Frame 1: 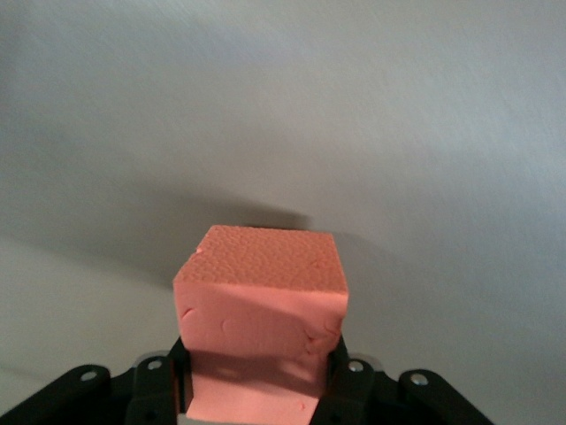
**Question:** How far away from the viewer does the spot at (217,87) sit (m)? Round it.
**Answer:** 0.17 meters

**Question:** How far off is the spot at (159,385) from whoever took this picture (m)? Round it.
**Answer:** 0.10 meters

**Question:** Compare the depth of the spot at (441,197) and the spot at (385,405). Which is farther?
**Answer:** The spot at (441,197)

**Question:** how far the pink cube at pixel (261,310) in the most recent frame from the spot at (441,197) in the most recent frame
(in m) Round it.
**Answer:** 0.12 meters

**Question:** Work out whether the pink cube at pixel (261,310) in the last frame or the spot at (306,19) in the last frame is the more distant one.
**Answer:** The spot at (306,19) in the last frame

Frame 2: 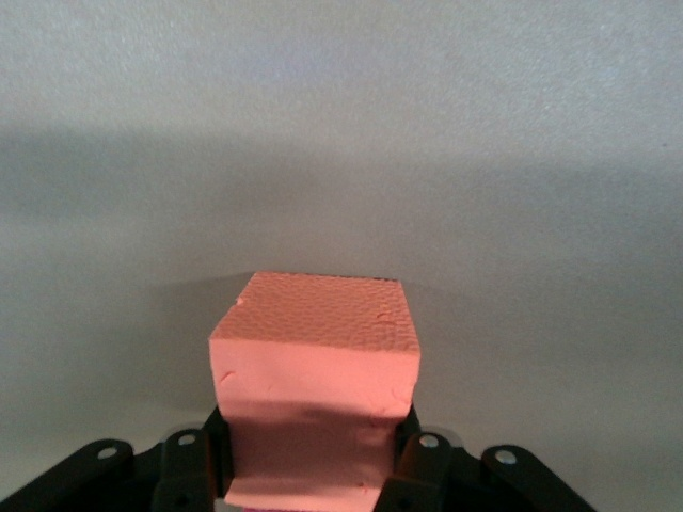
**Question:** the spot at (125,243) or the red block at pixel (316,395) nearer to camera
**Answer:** The red block at pixel (316,395)

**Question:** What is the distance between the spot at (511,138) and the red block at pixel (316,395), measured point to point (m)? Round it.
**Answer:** 0.11 meters

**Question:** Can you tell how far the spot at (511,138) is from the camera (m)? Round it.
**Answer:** 0.15 meters

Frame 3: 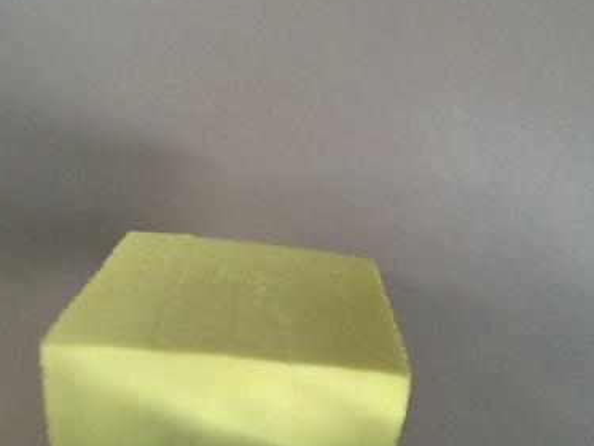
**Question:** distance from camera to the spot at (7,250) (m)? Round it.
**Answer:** 0.26 meters

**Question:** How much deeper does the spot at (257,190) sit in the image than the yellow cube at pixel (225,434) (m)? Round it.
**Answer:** 0.16 meters

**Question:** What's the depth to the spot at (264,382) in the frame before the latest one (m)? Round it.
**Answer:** 0.12 meters

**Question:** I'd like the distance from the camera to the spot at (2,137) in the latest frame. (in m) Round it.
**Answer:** 0.25 meters

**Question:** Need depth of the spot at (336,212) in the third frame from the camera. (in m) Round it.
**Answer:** 0.27 meters

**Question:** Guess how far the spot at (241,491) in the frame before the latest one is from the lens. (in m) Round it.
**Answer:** 0.13 meters

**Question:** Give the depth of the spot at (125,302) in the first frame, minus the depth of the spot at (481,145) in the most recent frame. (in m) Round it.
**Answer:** -0.05 meters

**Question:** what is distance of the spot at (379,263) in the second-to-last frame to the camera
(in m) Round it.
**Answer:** 0.17 meters

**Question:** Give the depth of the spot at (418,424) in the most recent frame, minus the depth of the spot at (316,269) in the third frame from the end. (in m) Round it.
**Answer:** 0.16 meters

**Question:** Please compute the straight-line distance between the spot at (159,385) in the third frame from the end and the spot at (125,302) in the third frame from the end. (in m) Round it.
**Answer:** 0.13 meters

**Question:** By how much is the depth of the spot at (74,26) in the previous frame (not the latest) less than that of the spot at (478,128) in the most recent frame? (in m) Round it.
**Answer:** 0.13 meters

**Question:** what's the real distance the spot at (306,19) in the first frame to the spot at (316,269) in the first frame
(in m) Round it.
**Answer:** 0.11 meters

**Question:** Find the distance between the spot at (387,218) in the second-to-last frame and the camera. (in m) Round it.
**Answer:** 0.16 meters

